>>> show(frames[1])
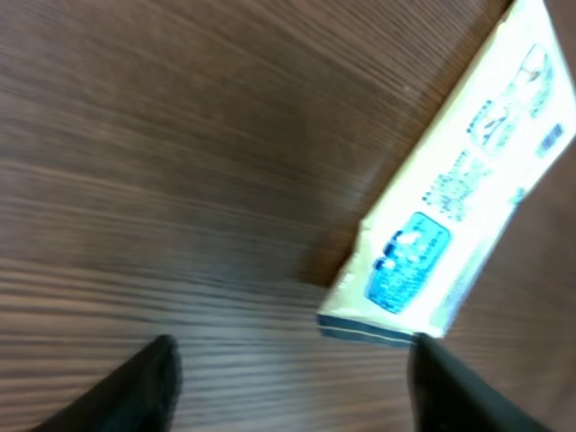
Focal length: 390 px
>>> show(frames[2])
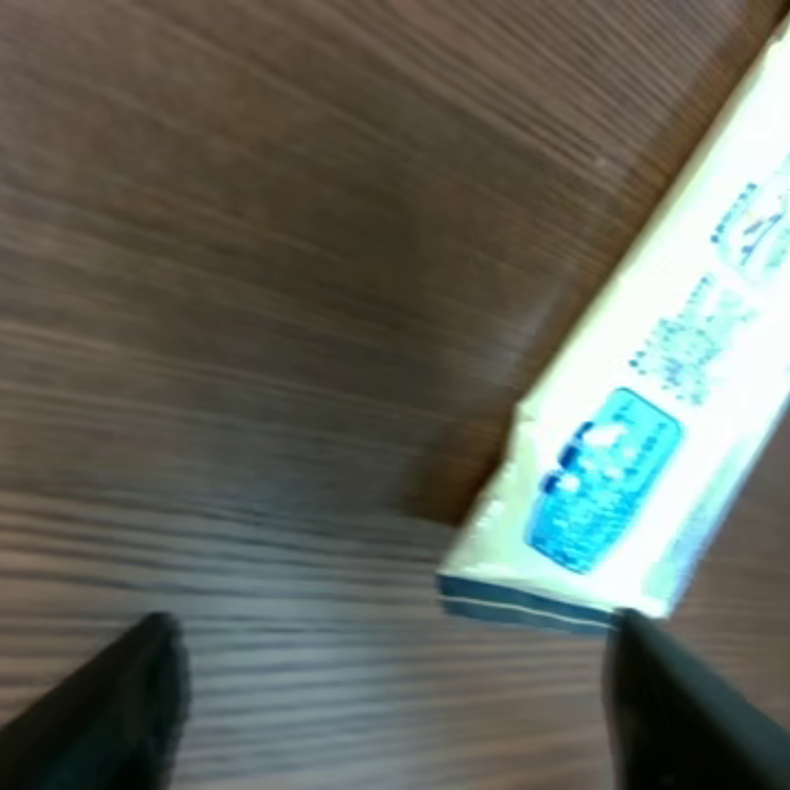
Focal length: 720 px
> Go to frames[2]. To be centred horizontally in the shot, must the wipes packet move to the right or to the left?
left
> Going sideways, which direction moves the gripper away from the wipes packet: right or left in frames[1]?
left
